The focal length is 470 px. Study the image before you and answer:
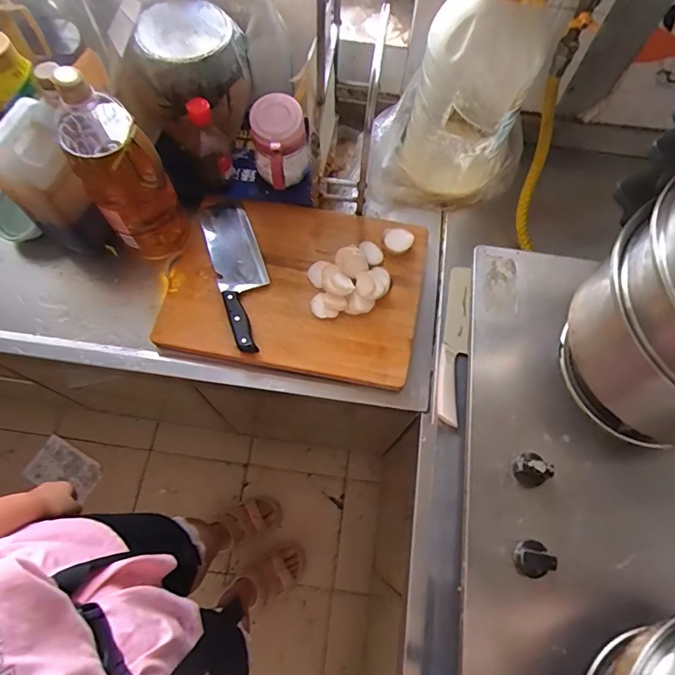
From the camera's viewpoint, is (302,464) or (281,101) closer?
(281,101)

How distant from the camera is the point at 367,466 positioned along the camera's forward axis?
1336 millimetres

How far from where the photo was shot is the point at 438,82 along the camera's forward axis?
63.4cm

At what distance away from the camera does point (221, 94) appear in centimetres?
66.6

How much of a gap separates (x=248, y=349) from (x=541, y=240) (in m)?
0.614

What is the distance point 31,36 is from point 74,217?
27.7 cm

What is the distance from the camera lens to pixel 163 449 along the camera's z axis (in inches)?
53.65

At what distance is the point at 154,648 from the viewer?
16.80 inches

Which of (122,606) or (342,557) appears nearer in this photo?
(122,606)

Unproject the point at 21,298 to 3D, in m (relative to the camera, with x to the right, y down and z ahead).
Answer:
(-0.486, -0.060, 0.717)

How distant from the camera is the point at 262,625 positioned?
4.024 feet

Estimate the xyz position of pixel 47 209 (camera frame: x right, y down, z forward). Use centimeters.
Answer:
(-39.9, -17.6, 64.2)

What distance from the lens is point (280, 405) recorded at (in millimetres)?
1334

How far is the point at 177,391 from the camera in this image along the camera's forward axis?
1.307 meters

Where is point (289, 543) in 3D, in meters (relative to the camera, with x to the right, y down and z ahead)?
(-0.136, 0.582, 1.315)

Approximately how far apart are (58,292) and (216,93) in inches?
15.24

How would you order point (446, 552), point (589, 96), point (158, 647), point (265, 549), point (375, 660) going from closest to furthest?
point (158, 647) → point (446, 552) → point (589, 96) → point (375, 660) → point (265, 549)

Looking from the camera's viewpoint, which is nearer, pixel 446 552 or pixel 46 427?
pixel 446 552

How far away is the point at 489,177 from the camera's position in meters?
0.786

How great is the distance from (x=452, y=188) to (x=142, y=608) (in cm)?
71.8

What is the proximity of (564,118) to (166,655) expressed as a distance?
95.9 centimetres

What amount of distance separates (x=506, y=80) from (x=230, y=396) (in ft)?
3.302

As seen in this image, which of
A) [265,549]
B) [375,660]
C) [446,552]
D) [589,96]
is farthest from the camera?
[265,549]
